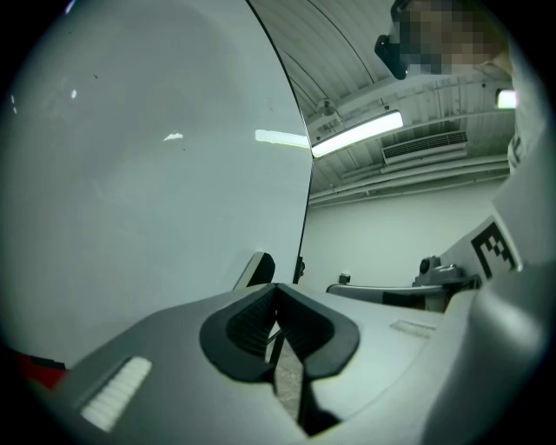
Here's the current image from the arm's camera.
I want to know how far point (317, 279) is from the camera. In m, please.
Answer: That's 1.969 m.
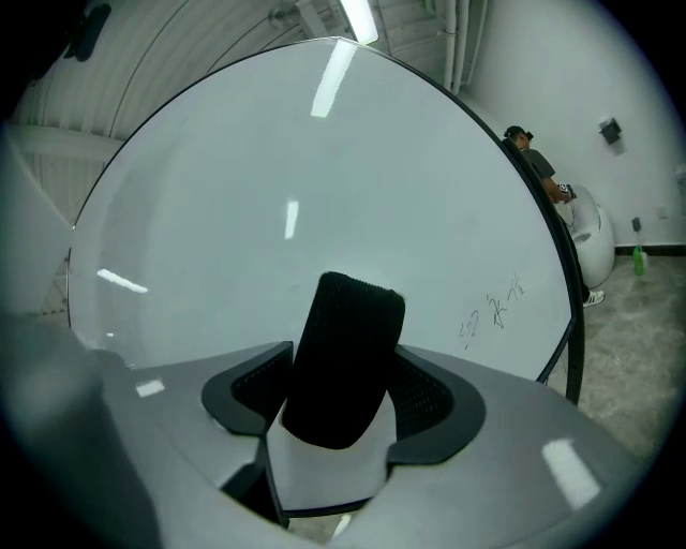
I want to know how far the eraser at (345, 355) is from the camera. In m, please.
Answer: That's 0.078 m.
